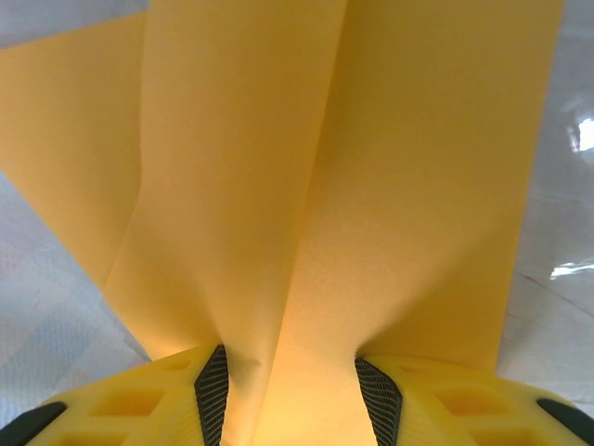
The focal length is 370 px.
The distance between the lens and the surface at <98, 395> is 6.5 cm.
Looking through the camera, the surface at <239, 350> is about 9.0 cm away.
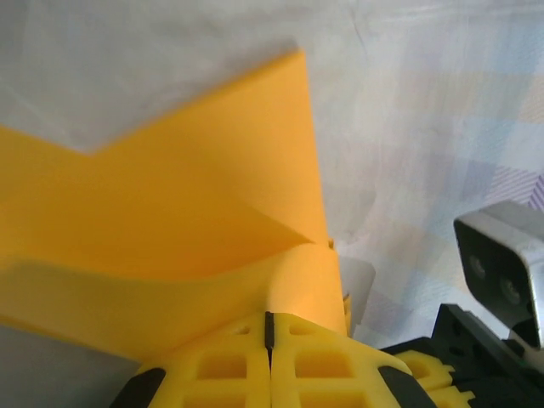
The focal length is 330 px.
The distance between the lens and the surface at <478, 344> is 14.9 cm.
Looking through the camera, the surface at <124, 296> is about 6.1 cm away.
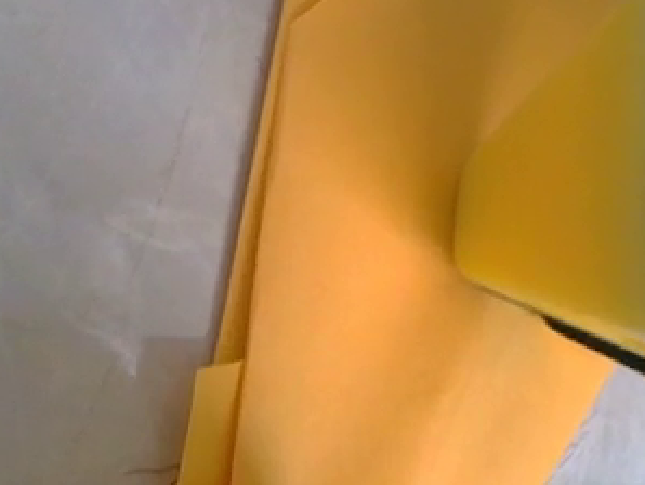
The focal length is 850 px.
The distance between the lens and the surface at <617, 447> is 17.0 cm.
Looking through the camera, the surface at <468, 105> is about 11.4 cm away.
